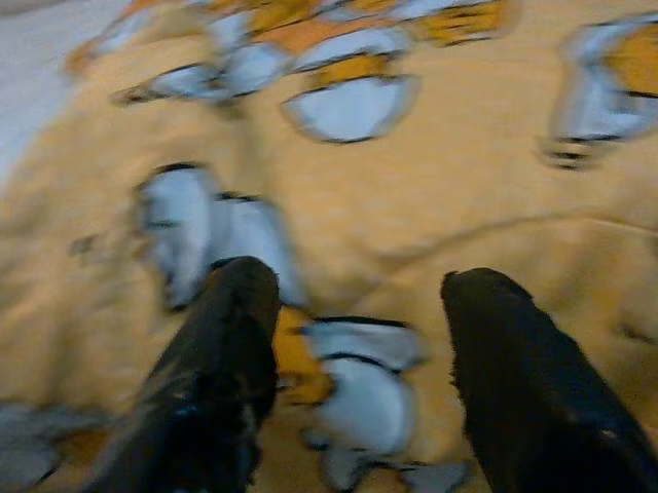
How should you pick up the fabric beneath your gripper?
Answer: Pinch a loose fold gently between the fingers and lift slowly so it doesn't snag.
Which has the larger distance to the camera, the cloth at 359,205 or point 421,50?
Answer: That's point 421,50.
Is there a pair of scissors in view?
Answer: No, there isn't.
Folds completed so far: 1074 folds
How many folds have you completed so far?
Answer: I have completed 1074 folds so far.
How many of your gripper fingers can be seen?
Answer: Two fingers.
